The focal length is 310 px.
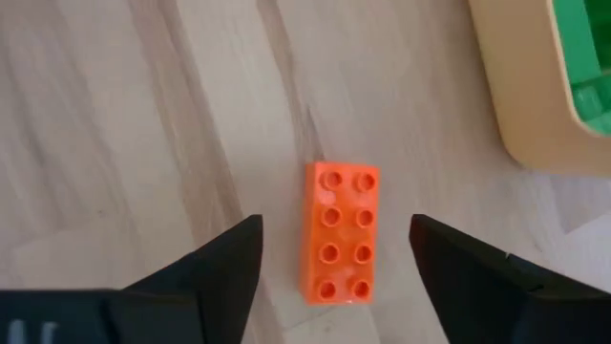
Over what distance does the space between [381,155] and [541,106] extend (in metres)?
0.075

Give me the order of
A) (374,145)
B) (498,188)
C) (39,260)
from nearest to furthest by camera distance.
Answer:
(39,260) < (374,145) < (498,188)

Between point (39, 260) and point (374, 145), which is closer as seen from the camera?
point (39, 260)

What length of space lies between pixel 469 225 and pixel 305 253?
10.5cm

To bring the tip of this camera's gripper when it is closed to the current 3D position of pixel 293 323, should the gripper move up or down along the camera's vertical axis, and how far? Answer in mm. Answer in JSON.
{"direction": "down", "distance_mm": 55}

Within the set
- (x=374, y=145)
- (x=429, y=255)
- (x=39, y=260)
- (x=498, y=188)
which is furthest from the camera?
(x=498, y=188)

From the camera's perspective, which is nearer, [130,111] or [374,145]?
[130,111]

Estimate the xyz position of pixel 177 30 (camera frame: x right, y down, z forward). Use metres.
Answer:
(-0.060, -0.067, 0.141)

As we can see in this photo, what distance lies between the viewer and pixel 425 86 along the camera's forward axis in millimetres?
177

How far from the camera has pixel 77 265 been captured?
0.127 metres

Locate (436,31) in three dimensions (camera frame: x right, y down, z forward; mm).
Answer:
(77, -85, 181)

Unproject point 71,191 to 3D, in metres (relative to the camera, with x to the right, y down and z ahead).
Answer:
(-0.098, 0.007, 0.127)

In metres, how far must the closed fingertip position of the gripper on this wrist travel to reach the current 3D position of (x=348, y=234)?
0.031

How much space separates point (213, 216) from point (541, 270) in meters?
0.121

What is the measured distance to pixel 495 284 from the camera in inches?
2.51

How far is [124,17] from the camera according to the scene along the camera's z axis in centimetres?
13.6

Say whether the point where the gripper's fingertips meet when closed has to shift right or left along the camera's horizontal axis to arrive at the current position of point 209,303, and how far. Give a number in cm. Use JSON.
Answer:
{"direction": "left", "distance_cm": 3.0}

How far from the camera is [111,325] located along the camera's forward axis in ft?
0.119

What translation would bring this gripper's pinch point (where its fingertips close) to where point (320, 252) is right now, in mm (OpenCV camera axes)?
(-5, 15, 23)

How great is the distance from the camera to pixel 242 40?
0.490 feet

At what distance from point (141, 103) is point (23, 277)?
84 mm

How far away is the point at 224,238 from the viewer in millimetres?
84

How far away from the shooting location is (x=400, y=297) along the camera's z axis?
16.6cm

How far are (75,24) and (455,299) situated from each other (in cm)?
17.5

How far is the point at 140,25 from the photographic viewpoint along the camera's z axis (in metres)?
0.137

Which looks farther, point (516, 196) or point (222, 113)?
point (516, 196)

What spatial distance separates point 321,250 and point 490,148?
5.05 inches
